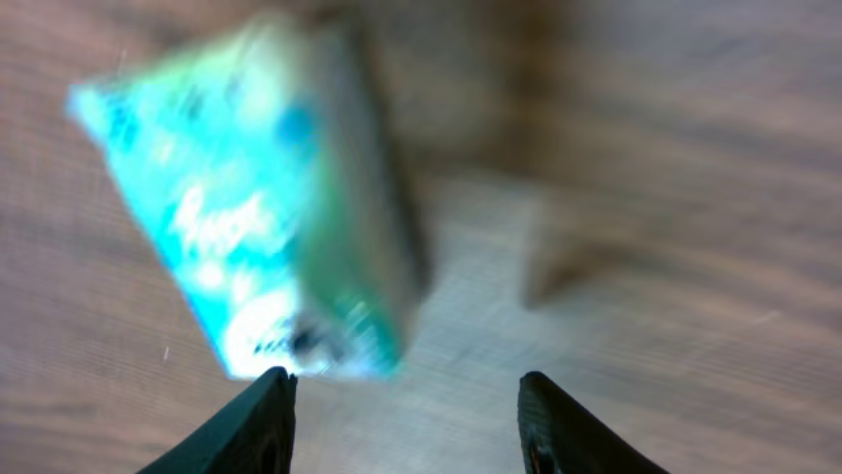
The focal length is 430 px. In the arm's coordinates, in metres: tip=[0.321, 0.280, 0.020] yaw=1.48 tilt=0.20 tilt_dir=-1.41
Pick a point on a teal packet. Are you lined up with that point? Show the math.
Teal packet: at (234, 129)
Spot straight below the gripper: (435, 319)
Error right in the image ~ -0.032 m
Error up in the image ~ 0.056 m
Image right, in the arm's axes = (cos(yaw), sin(yaw)) = (cos(1.48), sin(1.48)) = (0.091, 0.996)
Image up, in the arm's axes = (-sin(yaw), cos(yaw)) = (-0.996, 0.091)
Move = error right * image right + error up * image up = -0.032 * (0.091, 0.996) + 0.056 * (-0.996, 0.091) = (-0.059, -0.027) m
Goal = tip + move = (0.321, 0.280) + (-0.059, -0.027) = (0.262, 0.253) m
Length of the move = sqrt((-0.059)**2 + (-0.027)**2) = 0.065 m
Lined up (within 0.02 m)? 0.065 >= 0.02, so no
